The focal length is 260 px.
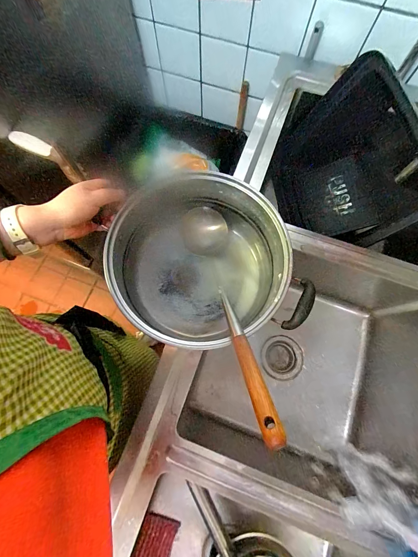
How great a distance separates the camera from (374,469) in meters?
0.404

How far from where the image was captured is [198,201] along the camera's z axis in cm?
49.6

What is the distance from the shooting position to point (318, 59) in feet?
2.281

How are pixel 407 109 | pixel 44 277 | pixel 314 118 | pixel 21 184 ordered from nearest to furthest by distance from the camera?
1. pixel 21 184
2. pixel 407 109
3. pixel 314 118
4. pixel 44 277

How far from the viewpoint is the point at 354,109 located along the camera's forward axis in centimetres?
67.1

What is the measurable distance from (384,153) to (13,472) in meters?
0.913

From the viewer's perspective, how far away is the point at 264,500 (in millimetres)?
440

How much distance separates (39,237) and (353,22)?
2.823ft

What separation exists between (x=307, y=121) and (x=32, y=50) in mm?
661

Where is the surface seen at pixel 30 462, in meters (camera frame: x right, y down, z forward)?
(-0.123, 0.125, 0.191)

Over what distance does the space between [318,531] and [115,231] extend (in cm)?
56.3

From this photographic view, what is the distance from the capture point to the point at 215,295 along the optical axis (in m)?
0.514

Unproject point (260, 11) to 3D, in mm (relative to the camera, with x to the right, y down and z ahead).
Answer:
(133, -688, 638)

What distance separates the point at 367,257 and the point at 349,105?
0.432 metres

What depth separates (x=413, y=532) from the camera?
1.070 ft

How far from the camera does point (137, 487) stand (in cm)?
44.5

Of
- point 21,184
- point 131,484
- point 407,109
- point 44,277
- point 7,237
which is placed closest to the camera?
point 7,237

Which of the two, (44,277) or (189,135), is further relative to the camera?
(44,277)

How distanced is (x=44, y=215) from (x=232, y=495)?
1.647ft

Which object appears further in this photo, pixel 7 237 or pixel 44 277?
pixel 44 277

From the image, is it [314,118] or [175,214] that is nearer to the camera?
[175,214]

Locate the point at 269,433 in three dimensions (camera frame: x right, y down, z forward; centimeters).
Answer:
(5.8, 14.7, 26.2)

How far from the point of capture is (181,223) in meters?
0.509
